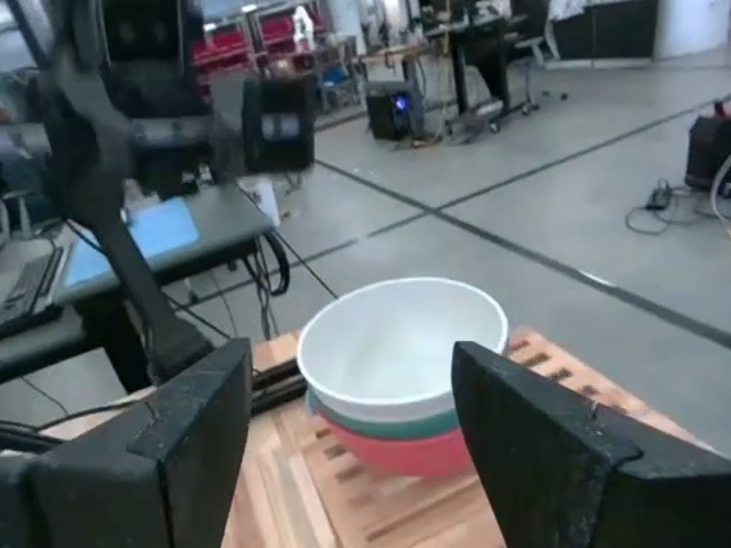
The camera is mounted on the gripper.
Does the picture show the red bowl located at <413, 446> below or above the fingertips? Below.
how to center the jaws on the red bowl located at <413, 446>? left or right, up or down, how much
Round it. Right 6 centimetres, down 16 centimetres.
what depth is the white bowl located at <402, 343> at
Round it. ~42 centimetres.
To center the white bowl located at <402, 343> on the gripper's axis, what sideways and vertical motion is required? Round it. Right 7 centimetres, down 15 centimetres.
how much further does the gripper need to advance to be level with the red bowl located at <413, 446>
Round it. ~17 centimetres.
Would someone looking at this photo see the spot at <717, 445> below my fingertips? Yes.
